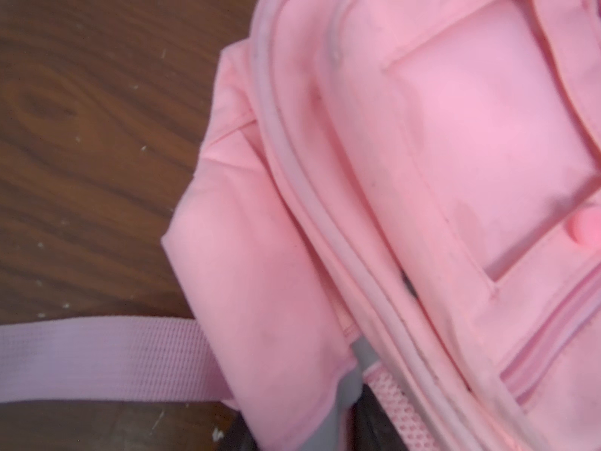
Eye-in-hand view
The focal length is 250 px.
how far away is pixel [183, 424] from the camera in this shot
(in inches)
3.9
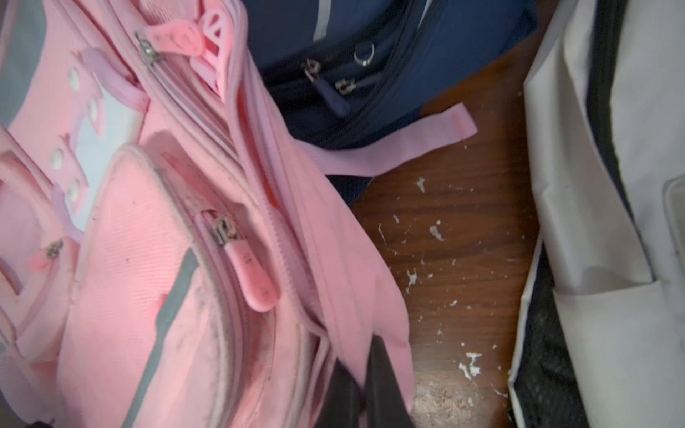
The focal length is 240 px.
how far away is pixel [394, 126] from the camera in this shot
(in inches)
7.4
